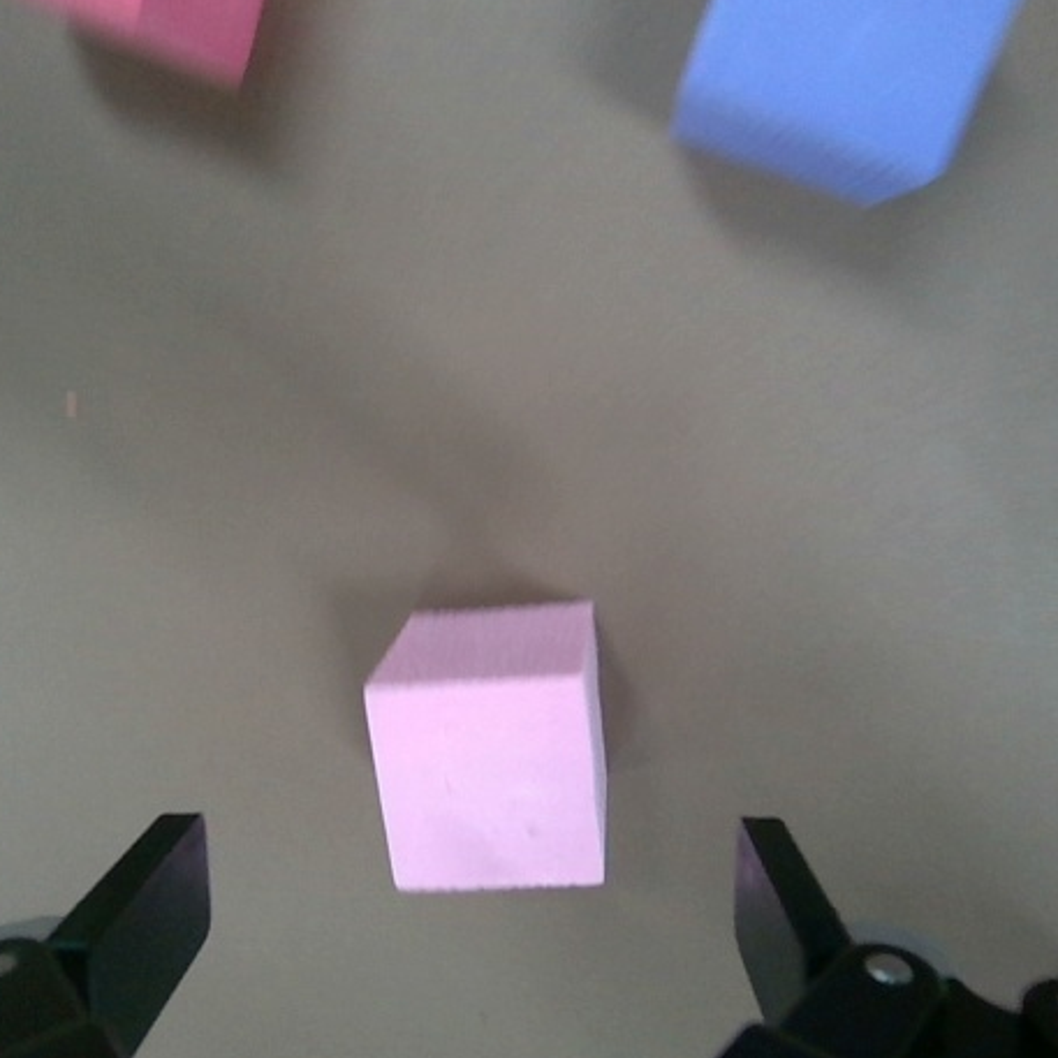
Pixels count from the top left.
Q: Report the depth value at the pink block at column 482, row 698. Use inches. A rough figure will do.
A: 9 in
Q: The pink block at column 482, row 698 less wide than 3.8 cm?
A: nope
